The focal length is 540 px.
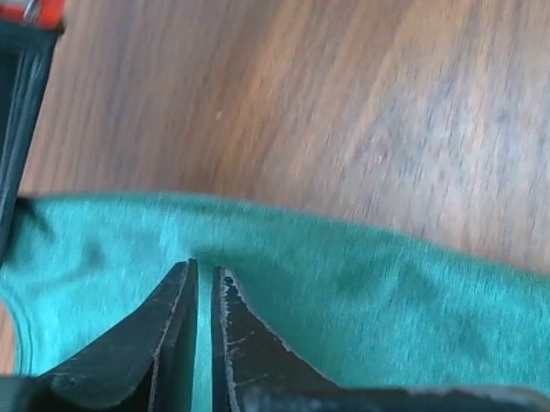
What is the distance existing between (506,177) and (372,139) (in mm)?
40

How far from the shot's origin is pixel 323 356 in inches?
6.46

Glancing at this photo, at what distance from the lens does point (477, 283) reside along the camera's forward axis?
0.504ft

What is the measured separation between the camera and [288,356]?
8.7 centimetres

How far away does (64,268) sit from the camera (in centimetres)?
16.8

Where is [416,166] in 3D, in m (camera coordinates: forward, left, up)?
(0.166, -0.043, 0.012)

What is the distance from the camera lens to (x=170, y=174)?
19.4cm

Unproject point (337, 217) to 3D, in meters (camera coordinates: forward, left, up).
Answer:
(0.173, -0.019, -0.003)

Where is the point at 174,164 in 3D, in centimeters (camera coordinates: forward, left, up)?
(19.4, 3.7, 1.5)

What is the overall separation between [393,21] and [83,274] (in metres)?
0.129

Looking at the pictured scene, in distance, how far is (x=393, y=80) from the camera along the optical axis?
0.556ft

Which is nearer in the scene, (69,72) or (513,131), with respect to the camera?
(513,131)

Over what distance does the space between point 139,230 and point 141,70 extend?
6.9cm

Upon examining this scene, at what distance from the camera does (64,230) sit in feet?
0.518

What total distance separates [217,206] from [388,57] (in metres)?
0.071

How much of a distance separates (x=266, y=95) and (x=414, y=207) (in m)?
0.061

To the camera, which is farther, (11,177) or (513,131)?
(513,131)

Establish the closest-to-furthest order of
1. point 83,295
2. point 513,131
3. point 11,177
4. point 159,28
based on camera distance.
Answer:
point 11,177 → point 513,131 → point 83,295 → point 159,28

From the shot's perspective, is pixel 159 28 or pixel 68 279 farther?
pixel 159 28

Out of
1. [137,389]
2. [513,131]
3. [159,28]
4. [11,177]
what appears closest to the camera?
[137,389]

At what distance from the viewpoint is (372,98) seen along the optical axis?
0.171 metres

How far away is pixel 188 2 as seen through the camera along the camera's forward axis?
19.6 centimetres

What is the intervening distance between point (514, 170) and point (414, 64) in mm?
43
